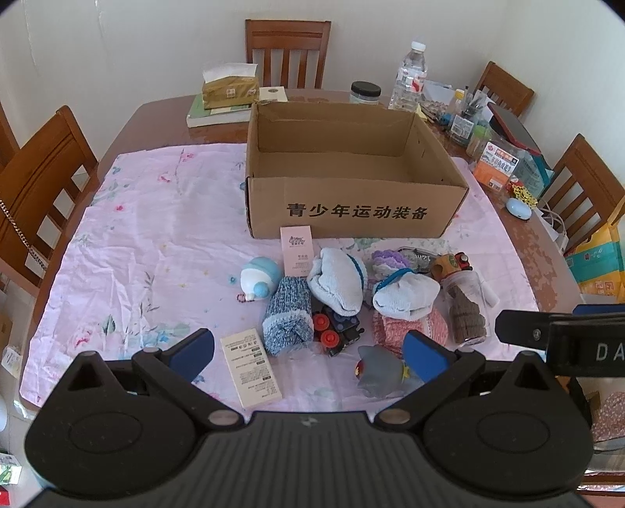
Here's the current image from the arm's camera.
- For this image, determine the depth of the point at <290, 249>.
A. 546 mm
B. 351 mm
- B
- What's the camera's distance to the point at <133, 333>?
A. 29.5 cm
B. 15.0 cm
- A
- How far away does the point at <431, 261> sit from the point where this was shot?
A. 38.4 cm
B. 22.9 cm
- A
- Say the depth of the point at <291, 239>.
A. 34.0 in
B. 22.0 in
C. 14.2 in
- C
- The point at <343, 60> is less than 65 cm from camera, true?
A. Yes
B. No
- B
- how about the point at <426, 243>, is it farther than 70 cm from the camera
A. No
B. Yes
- A
